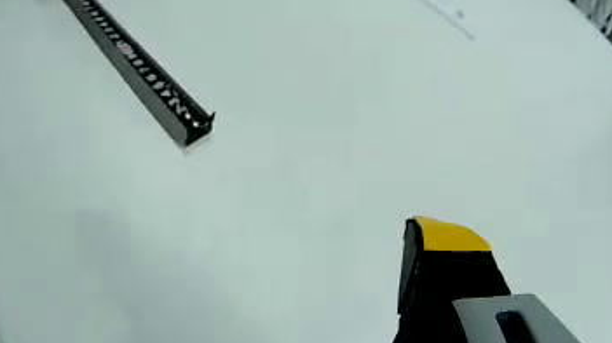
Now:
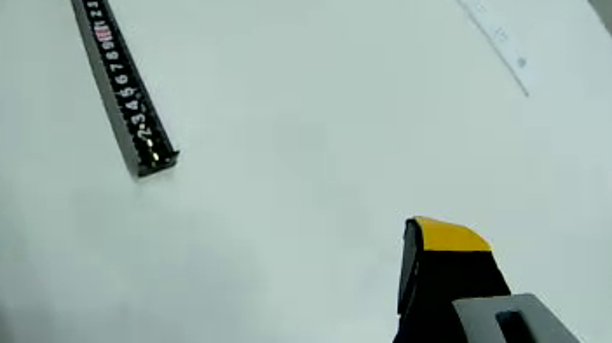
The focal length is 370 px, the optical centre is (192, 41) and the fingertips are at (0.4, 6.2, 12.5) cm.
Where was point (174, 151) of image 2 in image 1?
[209, 116]
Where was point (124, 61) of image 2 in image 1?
[149, 64]
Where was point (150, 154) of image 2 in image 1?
[191, 123]
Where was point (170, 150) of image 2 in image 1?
[205, 116]
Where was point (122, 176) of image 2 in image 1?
[168, 149]
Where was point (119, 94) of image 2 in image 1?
[153, 88]
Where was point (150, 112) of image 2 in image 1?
[182, 95]
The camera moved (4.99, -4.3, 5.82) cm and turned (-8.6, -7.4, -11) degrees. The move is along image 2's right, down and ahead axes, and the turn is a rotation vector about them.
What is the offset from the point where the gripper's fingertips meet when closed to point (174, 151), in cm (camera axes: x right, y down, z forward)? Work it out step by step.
In image 1: (209, 116)
Lens distortion: small
Without the rotation = (209, 116) rotated by (8.6, 7.4, 11) degrees = (247, 67)
Parallax in y = 67 - 151 = -84 px
Pixels from centre = 67 - 41 = 26 px
Depth = (focal length × move down - pixels from centre × move ahead) / parallax = (370 × (-4.3) - 26 × 5.82) / (-84) = (-1591 - 151.32) / (-84) = -1742.32 / (-84) = 20.7 cm
Right of the camera = (x - centre x) × depth / focal length = (174 - 192) × 20.7 / 370 = -1.0 cm
Down from the camera = (y - centre y) × depth / focal length = (151 - 41) × 20.7 / 370 = 6.2 cm
From the fingertips = (right, down, depth) - fingertips = (-1.0, 6.2, 20.7) - (0.4, 6.2, 12.5) = (-1.4, 0.0, 8.2) cm
Would the fingertips close on that exact spot? no
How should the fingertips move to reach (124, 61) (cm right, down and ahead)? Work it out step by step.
In image 1: (149, 64)
Lens distortion: small
Without the rotation = (149, 64) rotated by (8.6, 7.4, 11) degrees = (198, 5)
Parallax in x = 198 - 124 = 74 px
Pixels from centre = 198 - 192 = 6 px
Depth = (focal length × move right - pixels from centre × move ahead) / parallax = (370 × 4.99 - 6 × 5.82) / 74 = (1846.3 - 34.92) / 74 = 1811.38 / 74 = 24.5 cm
Right of the camera = (x - centre x) × depth / focal length = (124 - 192) × 24.5 / 370 = -4.5 cm
Down from the camera = (y - centre y) × depth / focal length = (61 - 41) × 24.5 / 370 = 1.3 cm
From the fingertips = (right, down, depth) - fingertips = (-4.5, 1.3, 24.5) - (0.4, 6.2, 12.5) = (-4.9, -4.9, 12.0) cm
Would the fingertips close on that exact spot? no
